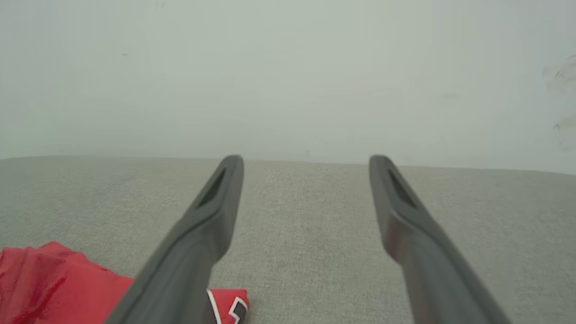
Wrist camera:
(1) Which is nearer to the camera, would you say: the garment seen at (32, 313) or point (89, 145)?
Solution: garment seen at (32, 313)
